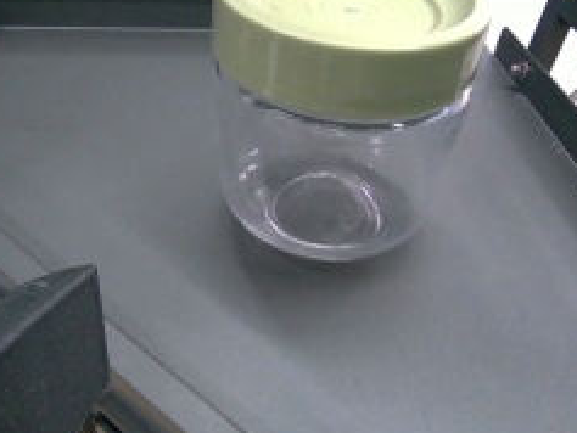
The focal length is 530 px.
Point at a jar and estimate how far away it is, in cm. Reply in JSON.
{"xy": [344, 110], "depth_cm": 13.4}
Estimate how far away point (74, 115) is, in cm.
23.8
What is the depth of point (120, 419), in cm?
15.3
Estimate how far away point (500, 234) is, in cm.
21.1
